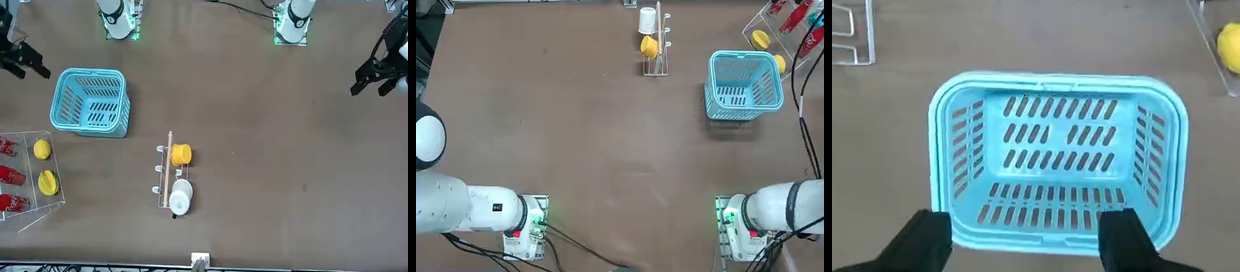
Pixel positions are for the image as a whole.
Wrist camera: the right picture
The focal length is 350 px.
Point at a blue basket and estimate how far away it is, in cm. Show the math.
Pixel: (1057, 82)
Edge pixels: (929, 160), (1186, 168)
Size in the image = √((1186 − 929)² + (168 − 160)²) = 257 px
Real size ≈ 32.3 cm
Distance = focal length × real size / size in the image = 350 × 32.3 / 257 = 44.0 cm
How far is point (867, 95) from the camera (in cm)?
62.4
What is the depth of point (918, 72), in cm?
61.3
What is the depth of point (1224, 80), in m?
0.585
